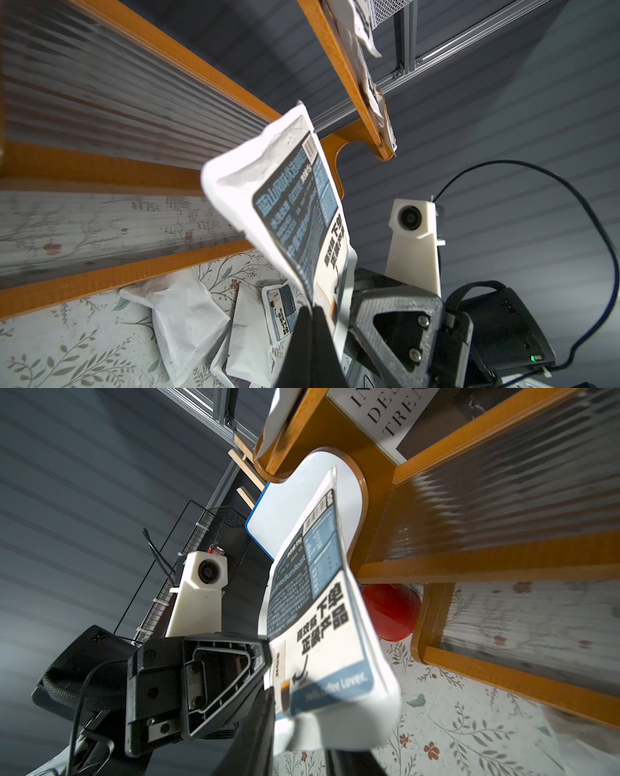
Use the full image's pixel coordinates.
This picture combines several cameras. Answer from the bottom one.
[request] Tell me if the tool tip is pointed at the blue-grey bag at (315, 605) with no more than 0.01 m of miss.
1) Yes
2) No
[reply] 2
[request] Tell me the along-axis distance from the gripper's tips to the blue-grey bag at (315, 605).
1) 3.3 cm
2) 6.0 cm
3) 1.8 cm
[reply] 3
